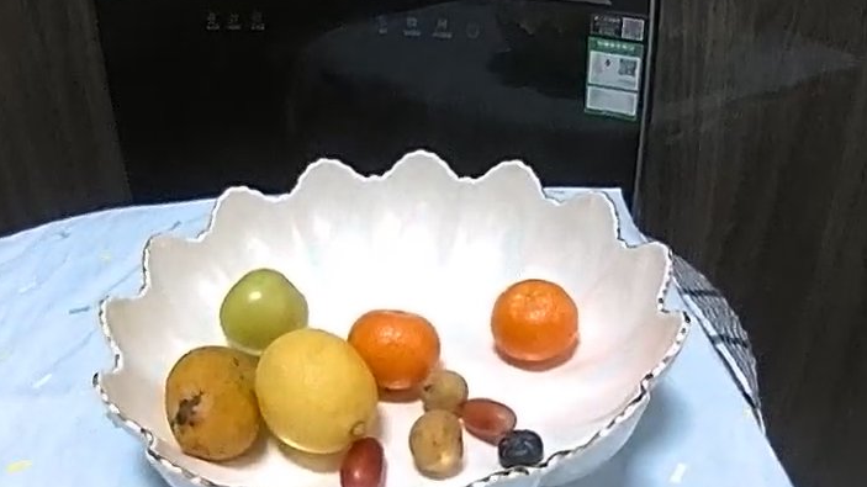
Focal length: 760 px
Horizontal direction for moving the white scalloped bowl @ [427, 243] to the green apple @ [263, 310]? (left/right)
[a] right
[b] left
[b]
To put the spotted orange fruit @ [215, 403] where the white scalloped bowl @ [427, 243] is, should it go right or left in the photo?
[a] left
[b] right
[b]
Is the lemon @ [316, 385] too wide to be grasped by fingers that can open only to 4 centimeters?
[a] No
[b] Yes
[b]
